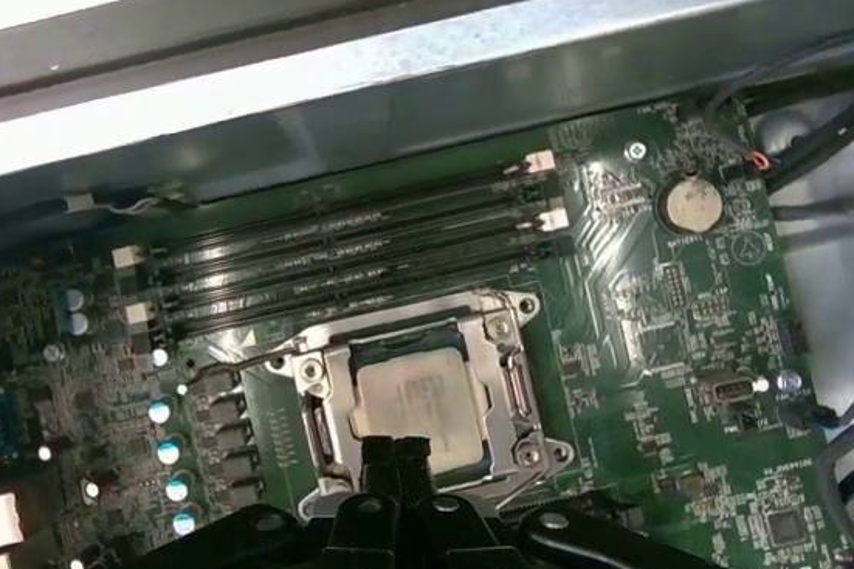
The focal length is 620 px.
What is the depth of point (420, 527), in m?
0.111
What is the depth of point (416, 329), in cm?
22.0
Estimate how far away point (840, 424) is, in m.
0.199
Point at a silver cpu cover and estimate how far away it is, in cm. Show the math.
Position in the image: (436, 368)
Opposite edges: (308, 437), (531, 387)
Size in the image = sqrt((531 - 308)^2 + (437 - 387)^2) = 229 px
Physical size: about 8.2 cm
Depth = focal length * physical size / size in the image = 620 * 8.2 / 229 = 22.2 cm
